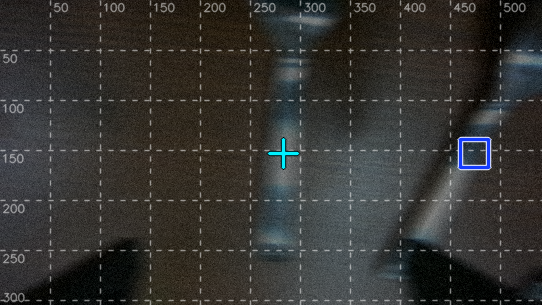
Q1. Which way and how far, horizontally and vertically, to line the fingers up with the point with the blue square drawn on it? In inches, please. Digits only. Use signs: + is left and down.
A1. -3.4, -0.9

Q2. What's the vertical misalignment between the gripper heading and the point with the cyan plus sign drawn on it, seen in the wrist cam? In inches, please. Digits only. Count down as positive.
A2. -0.8

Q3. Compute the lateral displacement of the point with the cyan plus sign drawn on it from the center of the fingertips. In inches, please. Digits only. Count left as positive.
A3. -0.3

